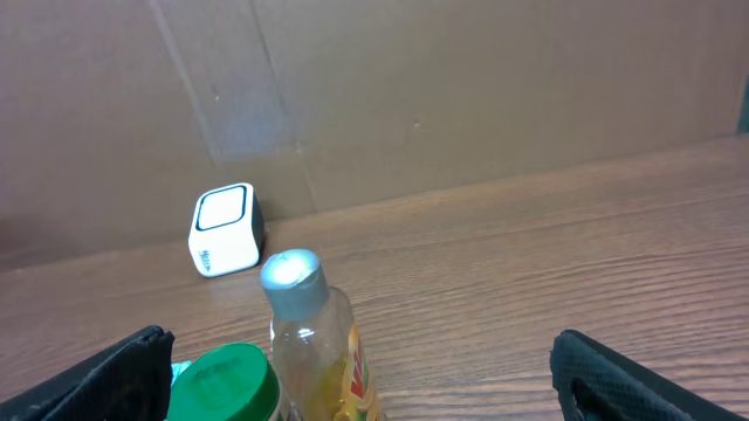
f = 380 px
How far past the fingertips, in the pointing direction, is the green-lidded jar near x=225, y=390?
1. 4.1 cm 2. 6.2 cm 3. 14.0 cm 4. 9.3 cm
4.
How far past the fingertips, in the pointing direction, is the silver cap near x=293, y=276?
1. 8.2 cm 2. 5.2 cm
1.
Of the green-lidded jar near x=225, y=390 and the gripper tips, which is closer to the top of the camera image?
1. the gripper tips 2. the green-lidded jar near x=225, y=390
1.
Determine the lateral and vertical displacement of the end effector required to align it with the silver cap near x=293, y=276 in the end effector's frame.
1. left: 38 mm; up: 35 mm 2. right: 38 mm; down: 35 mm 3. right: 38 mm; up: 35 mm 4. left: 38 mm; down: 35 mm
4.
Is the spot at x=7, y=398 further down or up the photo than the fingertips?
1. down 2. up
1.
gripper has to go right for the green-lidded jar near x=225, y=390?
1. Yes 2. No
2.
